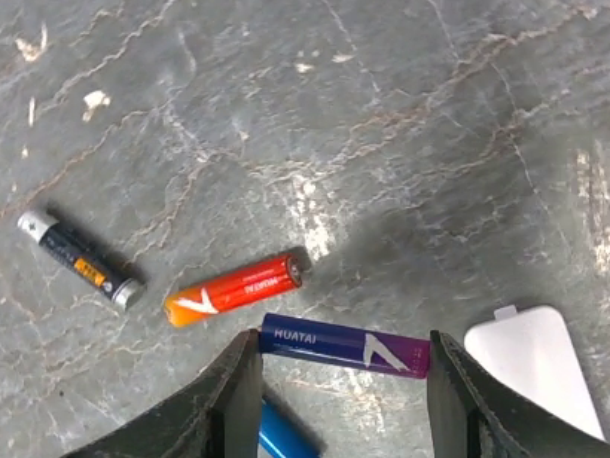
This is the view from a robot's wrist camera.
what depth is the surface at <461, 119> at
Close to 148 millimeters.
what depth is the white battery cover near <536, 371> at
Close to 151 millimeters.
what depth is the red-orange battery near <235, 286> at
Close to 167 millimeters.
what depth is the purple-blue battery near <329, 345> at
Close to 142 millimeters.
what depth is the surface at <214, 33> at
Close to 163 millimeters.
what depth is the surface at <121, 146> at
Close to 180 millimeters.
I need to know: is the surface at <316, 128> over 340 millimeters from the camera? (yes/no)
no
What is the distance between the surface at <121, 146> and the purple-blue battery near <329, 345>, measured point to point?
approx 88 millimeters
